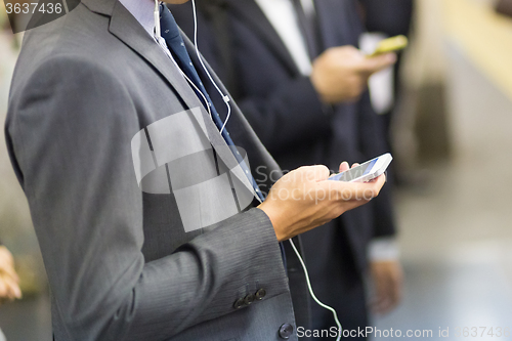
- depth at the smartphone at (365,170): 1150 mm.
